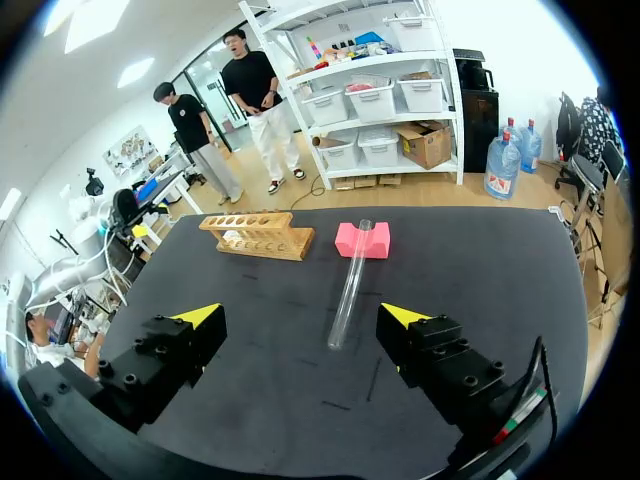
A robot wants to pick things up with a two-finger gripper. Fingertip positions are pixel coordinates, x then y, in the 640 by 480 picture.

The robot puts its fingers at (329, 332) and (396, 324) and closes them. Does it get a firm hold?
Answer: No

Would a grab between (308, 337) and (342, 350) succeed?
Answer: No

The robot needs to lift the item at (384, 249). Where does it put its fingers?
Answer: [[337, 258], [393, 253]]

